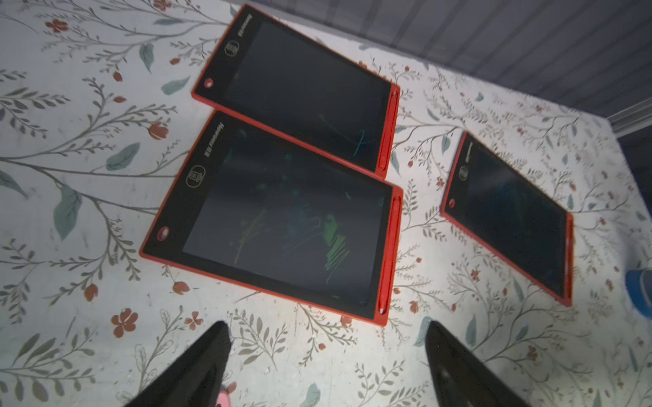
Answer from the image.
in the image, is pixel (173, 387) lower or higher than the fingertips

Lower

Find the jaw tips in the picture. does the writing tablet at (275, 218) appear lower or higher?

Higher

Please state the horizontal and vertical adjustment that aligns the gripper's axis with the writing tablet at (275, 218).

Left 4.8 centimeters; down 2.2 centimeters

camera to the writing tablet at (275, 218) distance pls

Roughly 21.7 centimeters

